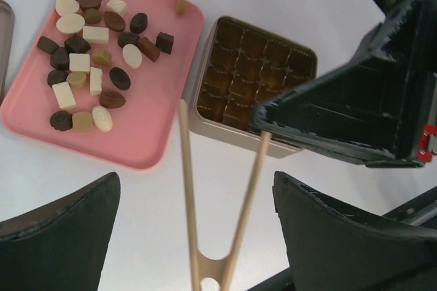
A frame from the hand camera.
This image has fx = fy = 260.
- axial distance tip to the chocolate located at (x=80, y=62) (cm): 24
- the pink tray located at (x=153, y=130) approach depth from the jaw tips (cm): 19
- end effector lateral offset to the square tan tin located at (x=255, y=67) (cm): right: 10
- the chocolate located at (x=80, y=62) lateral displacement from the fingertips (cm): left: 17
